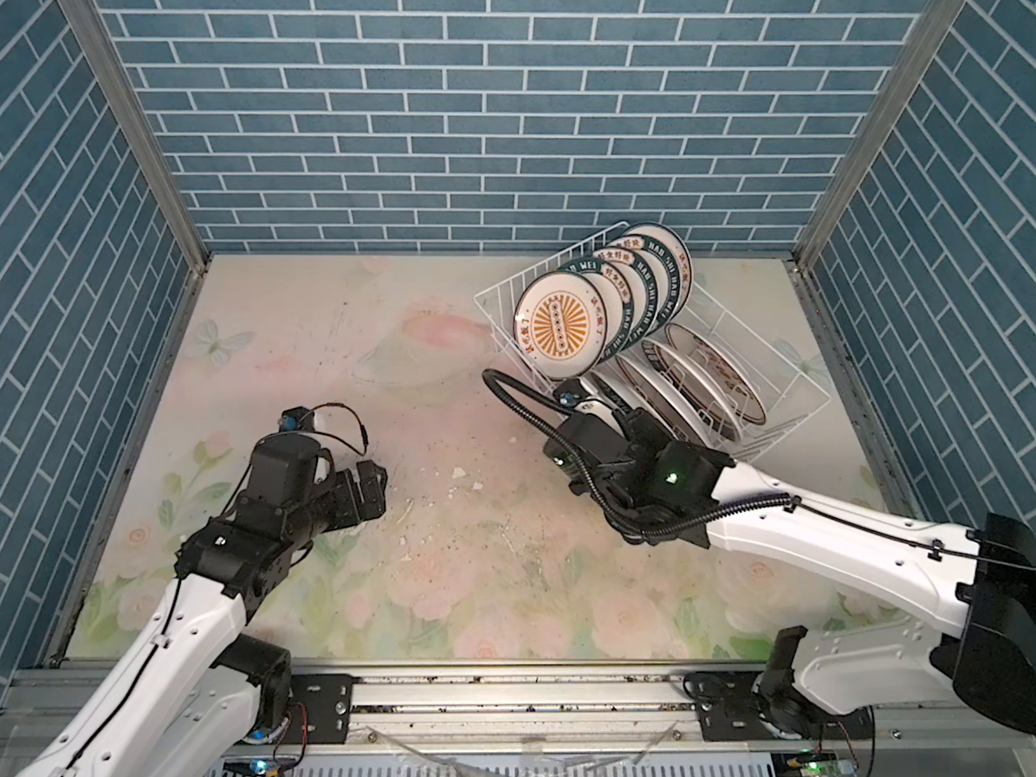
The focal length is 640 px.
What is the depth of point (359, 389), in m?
1.046
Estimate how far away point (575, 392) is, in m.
0.718
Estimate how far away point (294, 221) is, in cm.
121.3
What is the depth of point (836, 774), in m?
0.708
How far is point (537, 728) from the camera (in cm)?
74.4
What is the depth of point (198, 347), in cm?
109.8
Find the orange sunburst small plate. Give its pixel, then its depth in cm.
(561, 321), 103.5 cm
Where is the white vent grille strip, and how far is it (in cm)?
(722, 775), 71.5 cm
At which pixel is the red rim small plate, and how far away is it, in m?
(685, 278), 1.029 m
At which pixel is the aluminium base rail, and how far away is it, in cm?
(313, 704), 74.7 cm
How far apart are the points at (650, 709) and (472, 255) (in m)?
0.801
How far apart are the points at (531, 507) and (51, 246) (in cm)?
74.0
